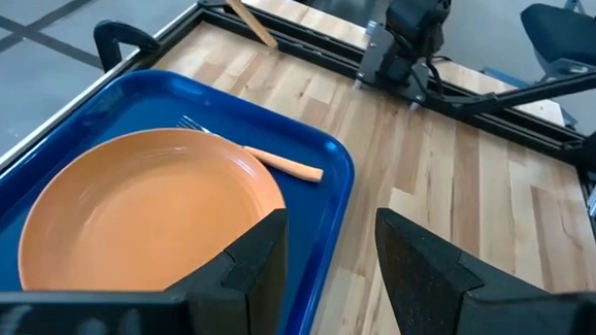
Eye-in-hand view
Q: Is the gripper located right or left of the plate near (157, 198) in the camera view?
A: right
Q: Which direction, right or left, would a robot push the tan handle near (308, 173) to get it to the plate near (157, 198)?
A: left
